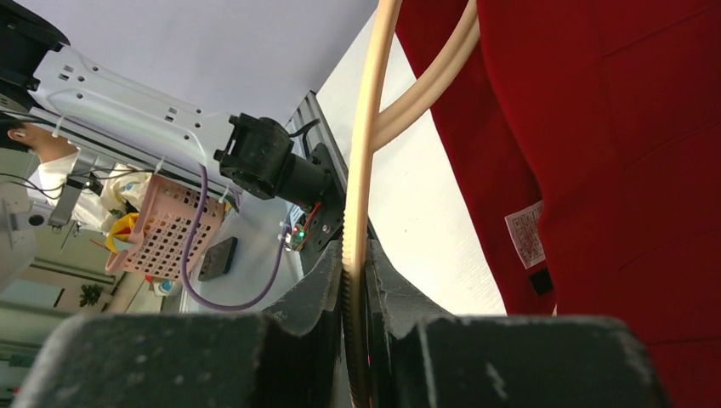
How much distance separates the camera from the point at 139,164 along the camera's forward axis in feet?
2.404

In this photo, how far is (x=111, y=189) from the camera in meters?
0.872

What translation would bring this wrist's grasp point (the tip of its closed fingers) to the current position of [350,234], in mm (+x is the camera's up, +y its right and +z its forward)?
(8, -1, -32)

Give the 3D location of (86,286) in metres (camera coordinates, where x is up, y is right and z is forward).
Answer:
(-1.147, -3.830, 5.120)

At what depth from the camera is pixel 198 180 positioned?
79.1 cm

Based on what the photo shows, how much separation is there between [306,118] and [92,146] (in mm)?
407

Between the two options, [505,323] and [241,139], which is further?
[241,139]

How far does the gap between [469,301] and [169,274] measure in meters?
0.840

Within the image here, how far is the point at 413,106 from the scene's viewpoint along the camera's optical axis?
0.403 ft

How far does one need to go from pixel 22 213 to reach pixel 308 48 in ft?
2.160

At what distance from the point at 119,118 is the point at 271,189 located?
18.0cm

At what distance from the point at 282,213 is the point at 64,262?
590.6 cm

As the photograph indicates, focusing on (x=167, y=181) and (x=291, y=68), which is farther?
(x=167, y=181)

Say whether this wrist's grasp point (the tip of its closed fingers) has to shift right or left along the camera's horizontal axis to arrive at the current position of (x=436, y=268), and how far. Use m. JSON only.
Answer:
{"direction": "right", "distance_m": 0.069}

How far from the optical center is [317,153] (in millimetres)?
579

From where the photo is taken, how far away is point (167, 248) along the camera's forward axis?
2.784ft

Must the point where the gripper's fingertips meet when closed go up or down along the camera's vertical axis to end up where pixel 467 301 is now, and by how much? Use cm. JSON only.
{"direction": "down", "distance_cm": 5.6}

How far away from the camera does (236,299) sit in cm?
62.3

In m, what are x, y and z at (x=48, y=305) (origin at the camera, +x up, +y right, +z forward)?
(-1.337, -4.141, 4.855)

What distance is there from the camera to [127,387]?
0.031 m

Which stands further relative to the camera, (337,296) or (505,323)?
(337,296)

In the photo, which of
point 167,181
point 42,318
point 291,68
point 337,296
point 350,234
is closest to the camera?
point 337,296

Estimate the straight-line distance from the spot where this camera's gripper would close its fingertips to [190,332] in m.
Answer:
0.117

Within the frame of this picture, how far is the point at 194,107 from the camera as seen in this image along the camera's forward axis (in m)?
0.417

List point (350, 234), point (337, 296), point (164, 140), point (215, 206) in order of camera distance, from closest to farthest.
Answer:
point (337, 296) < point (350, 234) < point (164, 140) < point (215, 206)

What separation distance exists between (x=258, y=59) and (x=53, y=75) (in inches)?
14.68

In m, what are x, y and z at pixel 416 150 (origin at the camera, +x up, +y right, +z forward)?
(0.059, 0.063, 0.400)
